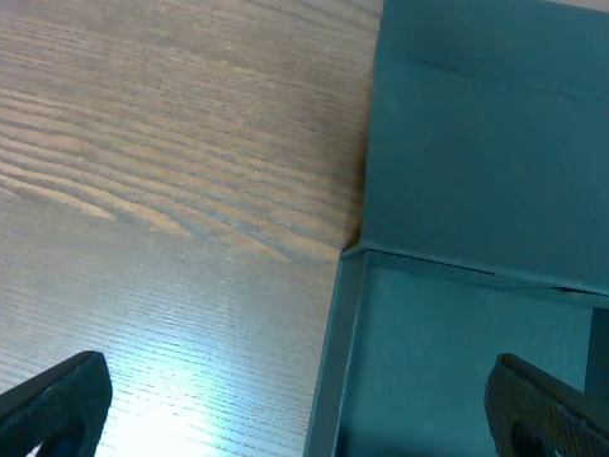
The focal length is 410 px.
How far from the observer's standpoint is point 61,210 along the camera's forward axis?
12.08 inches

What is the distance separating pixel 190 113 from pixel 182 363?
0.191m

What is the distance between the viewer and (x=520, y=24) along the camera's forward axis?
1.135ft

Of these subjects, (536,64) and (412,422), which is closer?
(412,422)

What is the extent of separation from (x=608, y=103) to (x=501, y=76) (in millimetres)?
89

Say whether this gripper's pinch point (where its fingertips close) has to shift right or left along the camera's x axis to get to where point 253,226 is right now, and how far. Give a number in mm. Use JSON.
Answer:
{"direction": "left", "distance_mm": 36}

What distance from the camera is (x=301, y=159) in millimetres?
322

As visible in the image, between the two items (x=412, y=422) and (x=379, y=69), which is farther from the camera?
(x=379, y=69)

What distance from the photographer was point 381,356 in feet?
1.005

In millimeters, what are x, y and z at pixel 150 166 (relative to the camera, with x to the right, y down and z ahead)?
(-119, -47, 315)

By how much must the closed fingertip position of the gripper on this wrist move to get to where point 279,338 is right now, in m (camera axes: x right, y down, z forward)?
(-0.015, 0.047, 0.210)

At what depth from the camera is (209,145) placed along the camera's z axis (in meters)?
0.319

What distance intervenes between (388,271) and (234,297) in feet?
0.388

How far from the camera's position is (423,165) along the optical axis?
273 mm

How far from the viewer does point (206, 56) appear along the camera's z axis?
32.8 centimetres

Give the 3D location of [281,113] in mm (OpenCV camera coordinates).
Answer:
(-19, -91, 325)

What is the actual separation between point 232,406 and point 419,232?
7.20 inches

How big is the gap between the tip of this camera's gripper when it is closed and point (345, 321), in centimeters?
17.0

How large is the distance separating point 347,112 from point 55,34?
242mm

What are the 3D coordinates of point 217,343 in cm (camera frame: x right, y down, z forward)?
(-6.4, 8.5, 30.2)

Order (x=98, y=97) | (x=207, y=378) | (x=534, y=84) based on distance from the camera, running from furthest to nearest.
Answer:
(x=534, y=84)
(x=98, y=97)
(x=207, y=378)

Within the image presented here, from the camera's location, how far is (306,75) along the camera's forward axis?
1.085 feet

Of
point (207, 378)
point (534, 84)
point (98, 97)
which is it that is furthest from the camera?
point (534, 84)

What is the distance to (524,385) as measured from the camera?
81 millimetres

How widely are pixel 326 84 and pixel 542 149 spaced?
0.167 meters

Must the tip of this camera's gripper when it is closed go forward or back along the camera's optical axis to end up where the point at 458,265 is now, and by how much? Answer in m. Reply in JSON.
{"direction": "forward", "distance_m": 0.143}
